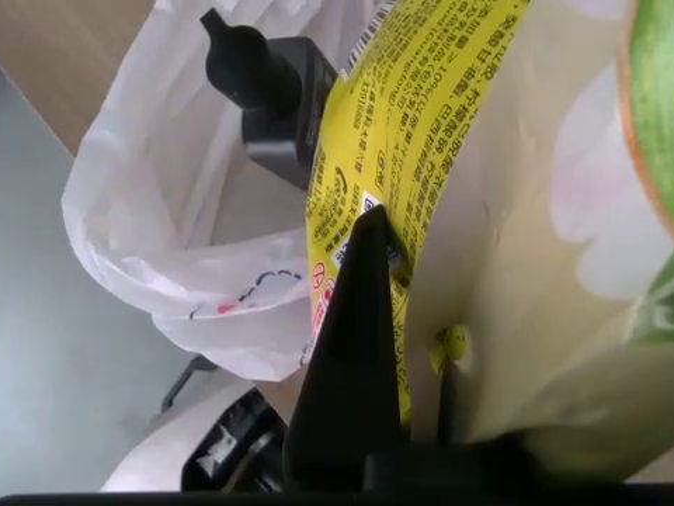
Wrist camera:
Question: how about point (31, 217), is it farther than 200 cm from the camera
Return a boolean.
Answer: False

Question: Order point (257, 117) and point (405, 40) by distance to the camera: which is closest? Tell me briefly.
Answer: The nearer one is point (405, 40).

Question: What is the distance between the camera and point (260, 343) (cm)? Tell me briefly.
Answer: Around 26.7 cm.

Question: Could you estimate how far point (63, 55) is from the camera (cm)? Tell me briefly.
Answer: About 40.4 cm from the camera.

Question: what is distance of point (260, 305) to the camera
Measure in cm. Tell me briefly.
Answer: Around 25.6 cm.

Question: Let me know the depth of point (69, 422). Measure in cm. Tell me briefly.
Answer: Roughly 128.7 cm from the viewpoint.

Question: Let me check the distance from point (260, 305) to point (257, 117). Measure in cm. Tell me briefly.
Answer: Roughly 10.0 cm.

